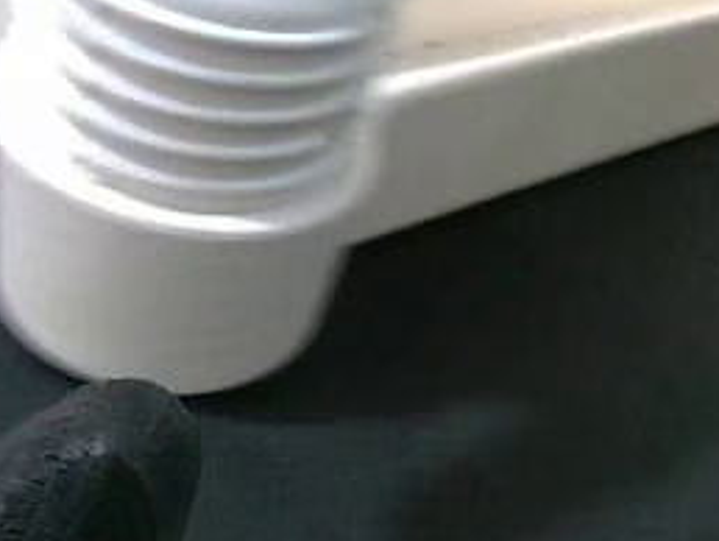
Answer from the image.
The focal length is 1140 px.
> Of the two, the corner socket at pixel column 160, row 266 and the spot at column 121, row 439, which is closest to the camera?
The spot at column 121, row 439.
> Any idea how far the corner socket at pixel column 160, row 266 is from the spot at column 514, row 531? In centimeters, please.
7.3 centimetres.
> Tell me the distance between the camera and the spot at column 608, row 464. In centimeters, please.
20.2 centimetres.
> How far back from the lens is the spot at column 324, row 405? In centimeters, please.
19.5 centimetres.
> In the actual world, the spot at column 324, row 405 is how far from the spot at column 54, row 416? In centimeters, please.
10.7 centimetres.
